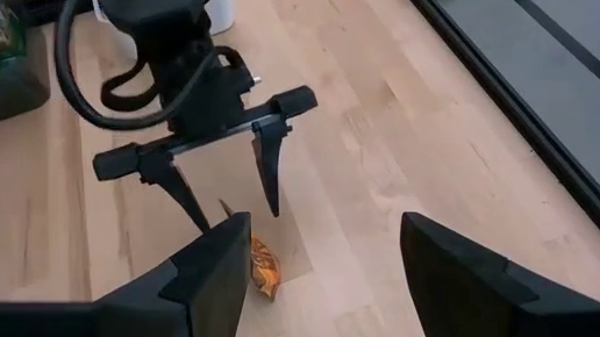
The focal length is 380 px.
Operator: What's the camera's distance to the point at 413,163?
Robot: Around 457mm.
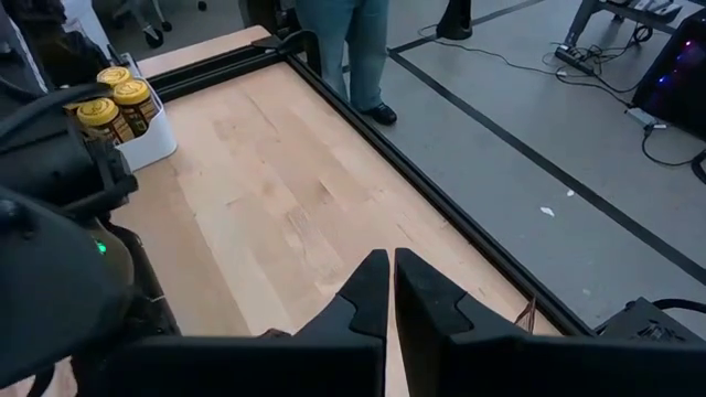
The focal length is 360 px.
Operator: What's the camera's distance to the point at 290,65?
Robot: Around 761mm.
